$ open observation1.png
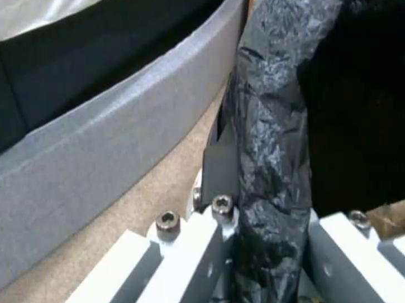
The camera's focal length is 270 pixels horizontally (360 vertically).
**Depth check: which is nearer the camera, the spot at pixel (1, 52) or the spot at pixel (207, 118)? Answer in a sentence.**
That's the spot at pixel (1, 52).

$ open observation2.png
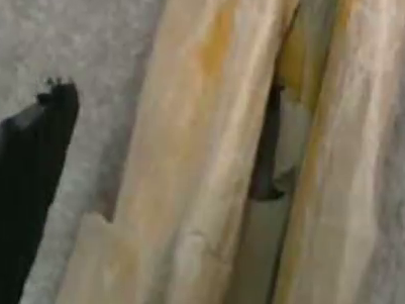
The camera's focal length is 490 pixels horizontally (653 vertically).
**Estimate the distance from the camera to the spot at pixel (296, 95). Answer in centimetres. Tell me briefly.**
Approximately 12.5 centimetres.

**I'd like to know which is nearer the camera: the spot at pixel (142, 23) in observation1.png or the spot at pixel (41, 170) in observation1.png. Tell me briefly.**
Looks like the spot at pixel (41, 170) in observation1.png.

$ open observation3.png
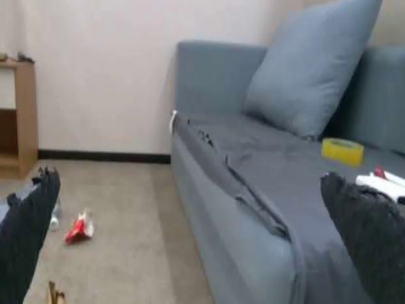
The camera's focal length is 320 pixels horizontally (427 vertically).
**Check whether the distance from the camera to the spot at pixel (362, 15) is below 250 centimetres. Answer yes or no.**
Yes

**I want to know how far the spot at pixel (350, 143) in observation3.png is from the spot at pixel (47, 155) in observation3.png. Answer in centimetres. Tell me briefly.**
Around 163.2 centimetres, point to point.

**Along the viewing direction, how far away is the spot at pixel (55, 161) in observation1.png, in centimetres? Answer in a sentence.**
That's 47.9 centimetres.

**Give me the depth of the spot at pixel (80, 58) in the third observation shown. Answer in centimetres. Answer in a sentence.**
It's about 181.6 centimetres away.

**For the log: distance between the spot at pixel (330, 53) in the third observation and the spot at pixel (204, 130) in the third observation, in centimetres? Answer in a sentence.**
That's roughly 54.6 centimetres.

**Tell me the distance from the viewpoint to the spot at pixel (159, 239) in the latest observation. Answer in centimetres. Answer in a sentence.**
That's 119.0 centimetres.

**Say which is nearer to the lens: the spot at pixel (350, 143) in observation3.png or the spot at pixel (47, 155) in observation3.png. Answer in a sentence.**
The spot at pixel (350, 143) in observation3.png is in front.

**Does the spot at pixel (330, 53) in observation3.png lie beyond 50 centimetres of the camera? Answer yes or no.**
Yes

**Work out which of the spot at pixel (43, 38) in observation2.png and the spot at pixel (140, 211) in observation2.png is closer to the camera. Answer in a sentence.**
The nearer one is the spot at pixel (140, 211) in observation2.png.

